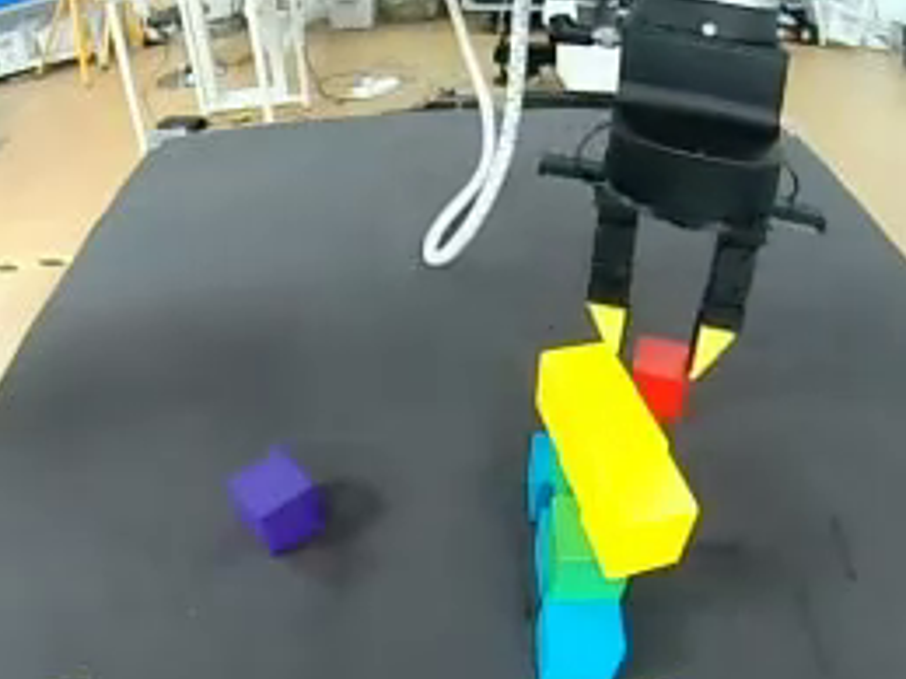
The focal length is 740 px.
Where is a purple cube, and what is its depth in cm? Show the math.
Position in the image: (278, 498)
Edge pixels: (253, 467), (310, 538)
Span in the image = sqrt((310 - 253)^2 + (538 - 467)^2) = 91 px
Real span: about 4.3 cm
Depth = focal length * real span / span in the image = 740 * 4.3 / 91 = 35.0 cm
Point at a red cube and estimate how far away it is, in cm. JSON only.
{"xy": [659, 362], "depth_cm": 37.6}
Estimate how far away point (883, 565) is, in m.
0.304
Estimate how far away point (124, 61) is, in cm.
206.9
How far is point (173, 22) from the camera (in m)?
3.414
